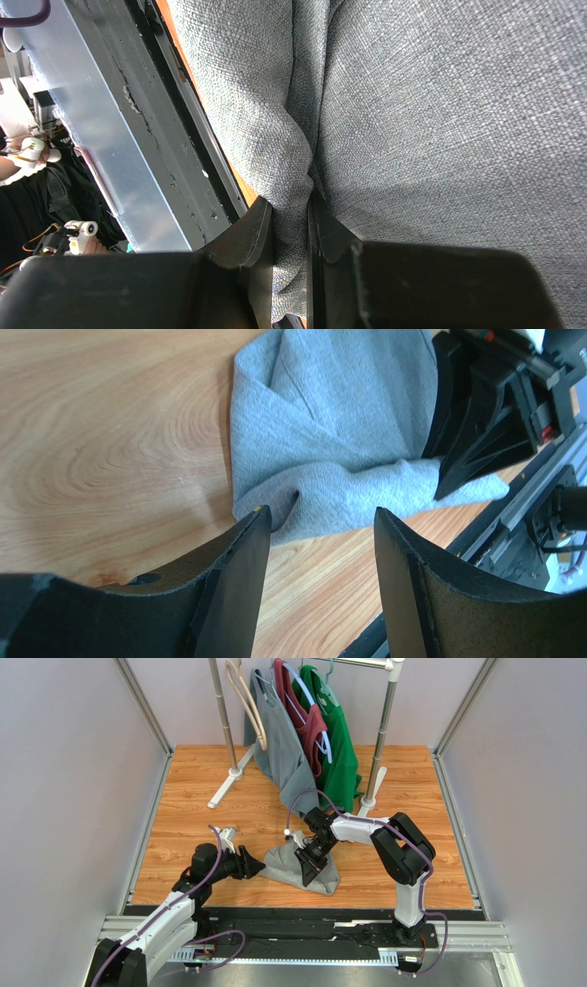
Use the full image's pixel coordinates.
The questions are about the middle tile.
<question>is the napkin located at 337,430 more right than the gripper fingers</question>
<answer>yes</answer>
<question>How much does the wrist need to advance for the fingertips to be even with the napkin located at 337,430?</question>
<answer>roughly 9.6 centimetres</answer>
